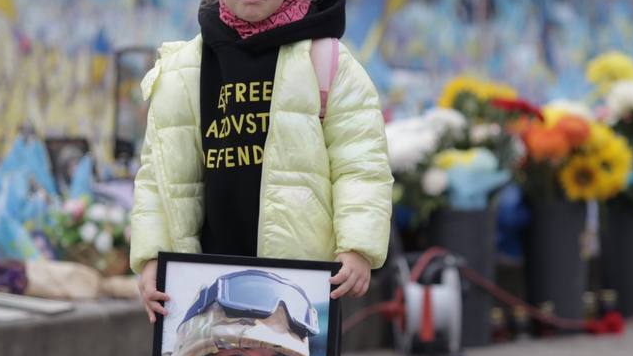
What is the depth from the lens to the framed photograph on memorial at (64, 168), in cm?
872.7
